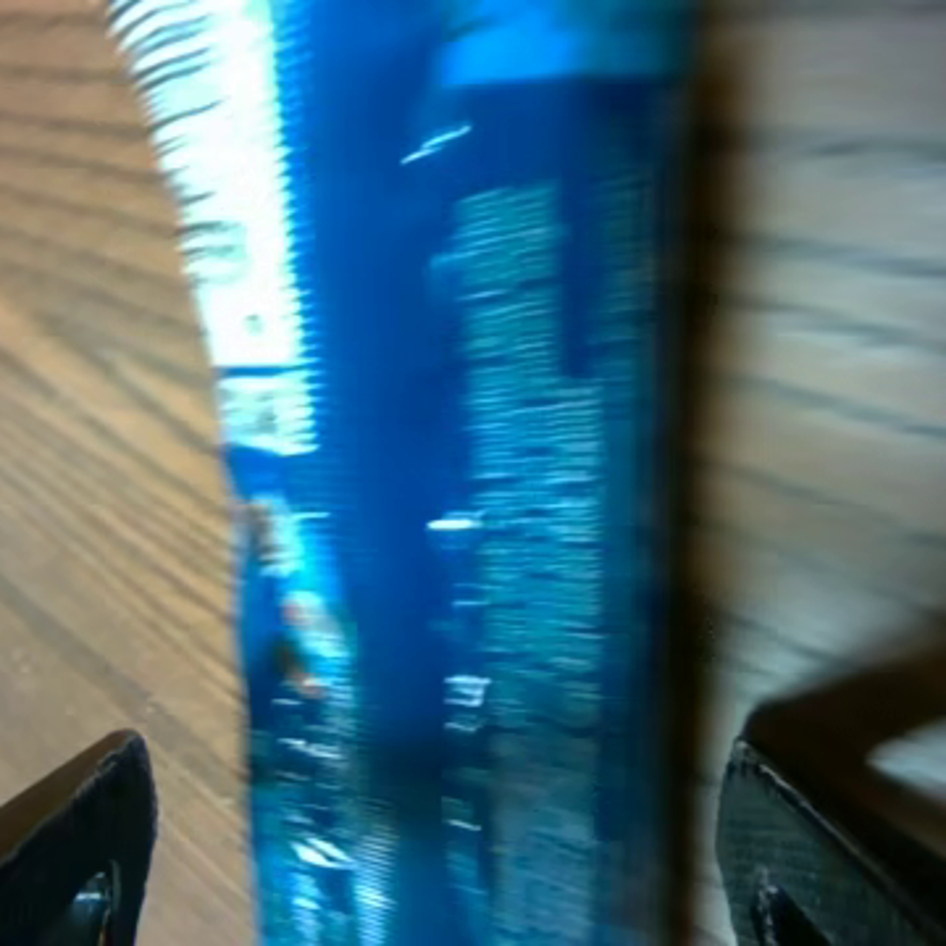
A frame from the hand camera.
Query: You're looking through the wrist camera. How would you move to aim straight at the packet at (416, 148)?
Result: 0.2 cm left, then 6.5 cm up
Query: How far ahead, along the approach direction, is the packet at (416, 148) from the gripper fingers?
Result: 1.3 cm
